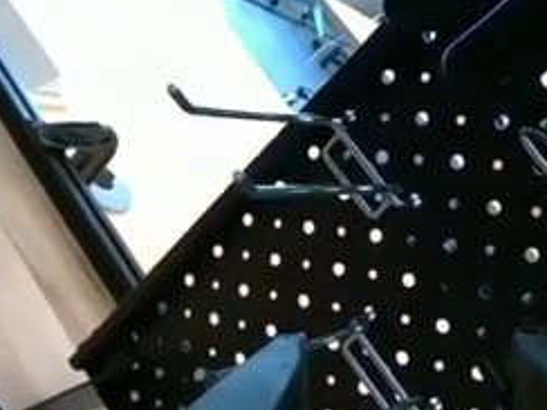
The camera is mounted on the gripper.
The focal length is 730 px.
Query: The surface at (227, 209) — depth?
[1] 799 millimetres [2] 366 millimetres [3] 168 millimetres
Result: [2]
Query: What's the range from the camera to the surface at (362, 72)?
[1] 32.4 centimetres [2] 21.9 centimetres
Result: [1]
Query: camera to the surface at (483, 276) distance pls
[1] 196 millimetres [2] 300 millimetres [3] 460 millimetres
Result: [2]
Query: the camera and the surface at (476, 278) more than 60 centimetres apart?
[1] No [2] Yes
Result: [1]
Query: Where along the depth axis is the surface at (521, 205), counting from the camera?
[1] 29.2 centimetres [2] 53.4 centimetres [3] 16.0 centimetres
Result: [1]
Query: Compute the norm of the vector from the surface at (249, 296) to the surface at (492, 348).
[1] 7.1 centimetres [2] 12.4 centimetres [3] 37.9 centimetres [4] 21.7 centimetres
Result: [2]
